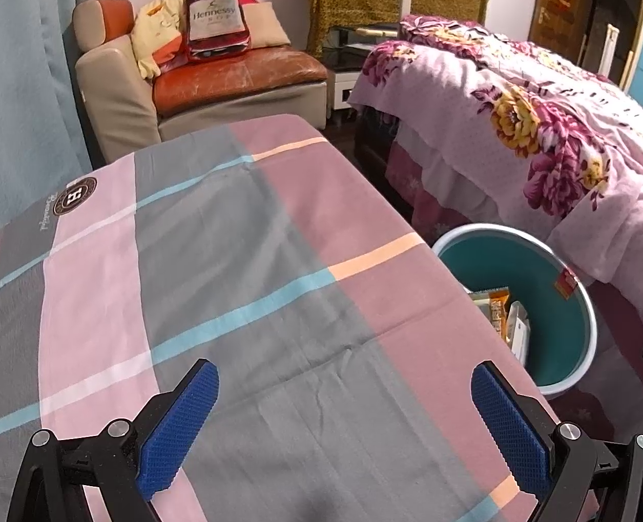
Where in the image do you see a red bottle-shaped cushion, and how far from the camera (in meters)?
(216,21), 0.985 meters

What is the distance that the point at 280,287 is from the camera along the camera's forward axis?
0.245 meters

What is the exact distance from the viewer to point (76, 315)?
22.8 centimetres

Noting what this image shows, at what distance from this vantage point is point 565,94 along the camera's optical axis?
44.1 centimetres

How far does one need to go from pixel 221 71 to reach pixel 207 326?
109.9cm

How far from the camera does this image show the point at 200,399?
0.314 ft

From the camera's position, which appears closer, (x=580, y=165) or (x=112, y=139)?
(x=580, y=165)

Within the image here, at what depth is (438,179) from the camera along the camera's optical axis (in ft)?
1.955

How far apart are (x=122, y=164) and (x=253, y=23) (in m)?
1.170

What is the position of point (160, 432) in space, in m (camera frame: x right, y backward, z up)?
(-0.044, -0.068, -0.045)

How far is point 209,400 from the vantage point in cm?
10.3

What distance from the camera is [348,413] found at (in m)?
0.180

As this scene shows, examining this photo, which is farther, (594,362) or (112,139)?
(112,139)

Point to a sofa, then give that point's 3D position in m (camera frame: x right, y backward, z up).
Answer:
(229,83), at (-0.329, -0.944, 0.620)

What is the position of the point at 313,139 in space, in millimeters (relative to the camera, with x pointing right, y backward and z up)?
(-12, -408, 166)

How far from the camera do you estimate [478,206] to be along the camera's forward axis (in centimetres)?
54.2

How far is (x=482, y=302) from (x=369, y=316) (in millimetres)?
197

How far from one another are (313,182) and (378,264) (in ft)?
0.425

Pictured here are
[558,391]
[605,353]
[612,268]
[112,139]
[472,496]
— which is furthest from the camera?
[112,139]
